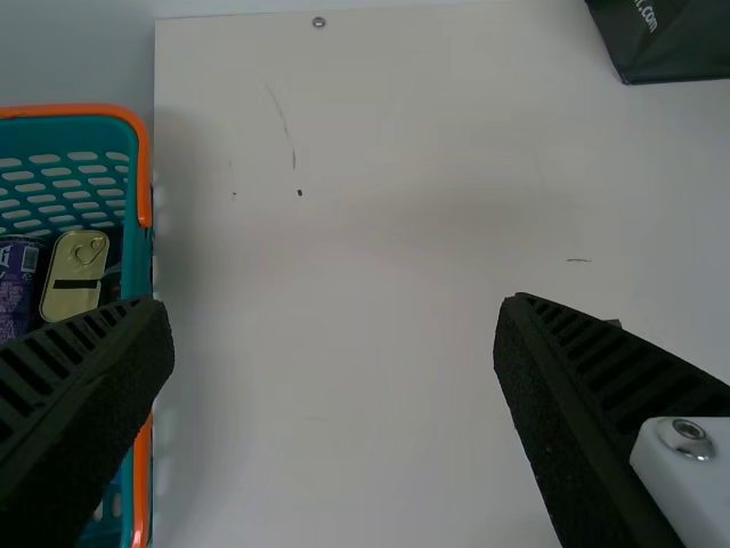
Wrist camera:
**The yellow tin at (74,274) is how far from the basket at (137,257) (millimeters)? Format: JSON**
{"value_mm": 207}

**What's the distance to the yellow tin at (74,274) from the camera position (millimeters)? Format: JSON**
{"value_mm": 454}

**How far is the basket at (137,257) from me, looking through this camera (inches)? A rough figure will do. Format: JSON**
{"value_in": 12}

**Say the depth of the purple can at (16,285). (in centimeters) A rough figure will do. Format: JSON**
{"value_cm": 44}

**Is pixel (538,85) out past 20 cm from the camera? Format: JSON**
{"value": true}

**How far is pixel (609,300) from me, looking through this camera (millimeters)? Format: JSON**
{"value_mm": 384}

